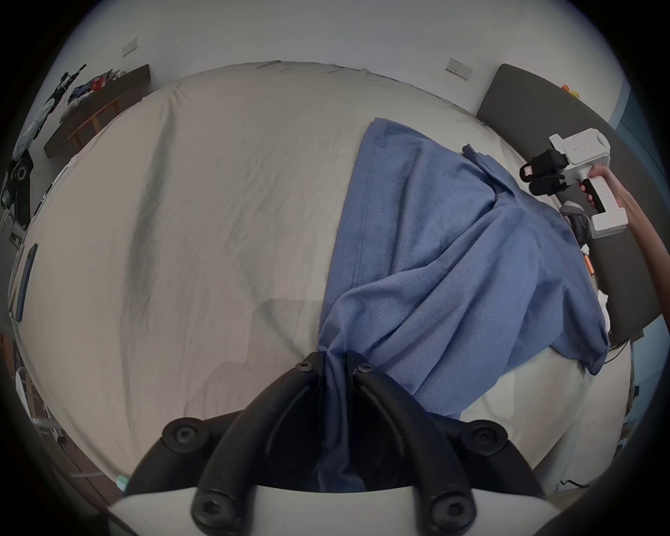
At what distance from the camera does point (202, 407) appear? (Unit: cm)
7.3
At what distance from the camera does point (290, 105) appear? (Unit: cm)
26.0
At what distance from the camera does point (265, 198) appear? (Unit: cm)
14.2
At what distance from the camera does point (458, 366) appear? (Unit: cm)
13.0
